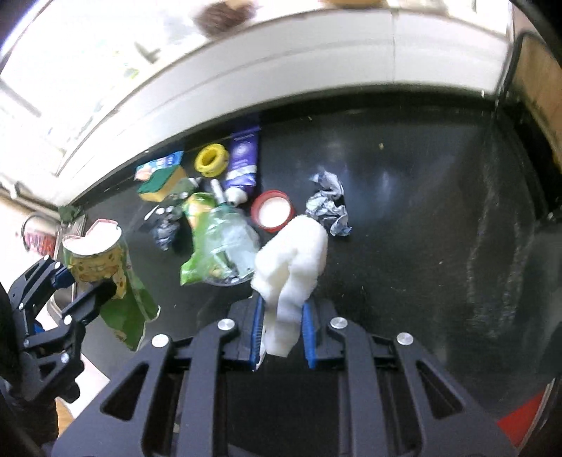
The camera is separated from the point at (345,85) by 10.1 inches.
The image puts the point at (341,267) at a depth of 9.1 inches.
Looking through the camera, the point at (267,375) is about 8.5 inches away.
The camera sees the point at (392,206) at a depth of 9.1 inches.
